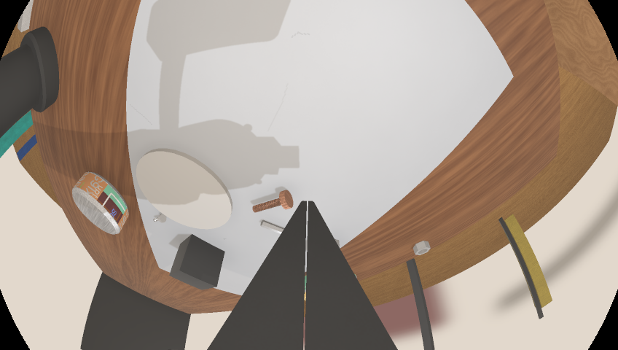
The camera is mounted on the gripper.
* **the nut near <420, 246> lateral displacement from the jaws:** 6 inches to the right
* **sideways offset of the can near <100, 203> from fingertips:** 9 inches to the left
* **side offset from the jaws to the cube:** 5 inches to the left
* **L/R of the driver bit w.r.t. gripper:** left
* **the coaster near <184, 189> horizontal side vs hand:** left
